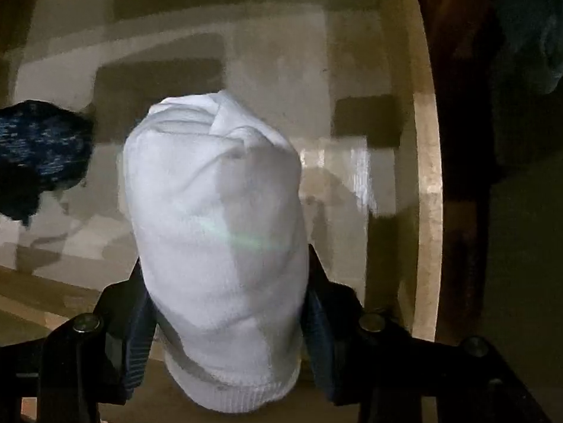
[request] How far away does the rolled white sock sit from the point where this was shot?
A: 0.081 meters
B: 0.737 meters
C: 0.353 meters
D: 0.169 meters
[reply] A
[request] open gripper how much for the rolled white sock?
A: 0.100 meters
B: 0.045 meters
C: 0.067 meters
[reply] B
